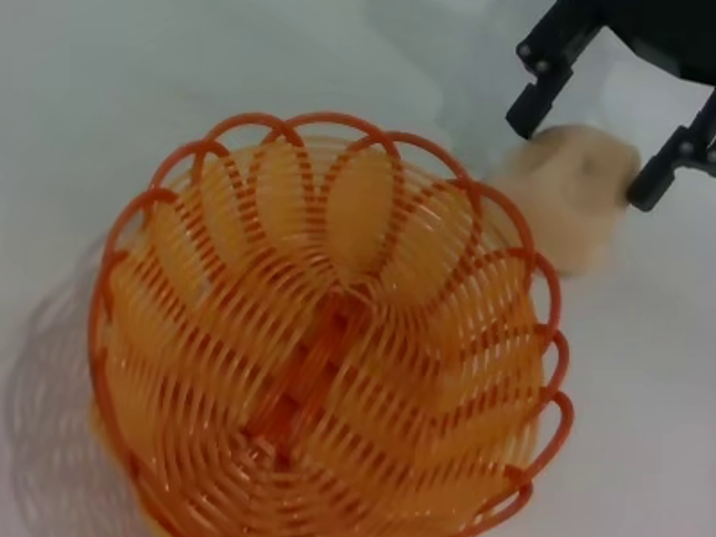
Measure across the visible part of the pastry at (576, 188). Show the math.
Real size ≈ 4.6 cm
Endpoints: (533, 140), (615, 230)
Size in pixels = √((615 − 533)² + (230 − 140)²) = 122 px
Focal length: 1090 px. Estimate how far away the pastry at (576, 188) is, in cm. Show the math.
Distance from the camera = focal length × real size ÷ size in pixels = 1090 × 4.6 ÷ 122 = 41.1 cm
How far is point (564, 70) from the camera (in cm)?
42.6
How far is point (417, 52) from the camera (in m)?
0.523
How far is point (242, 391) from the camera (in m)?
0.328
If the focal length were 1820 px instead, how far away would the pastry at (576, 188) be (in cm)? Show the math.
Distance from the camera = focal length × real size ÷ size in pixels = 1820 × 4.6 ÷ 122 = 68.6 cm
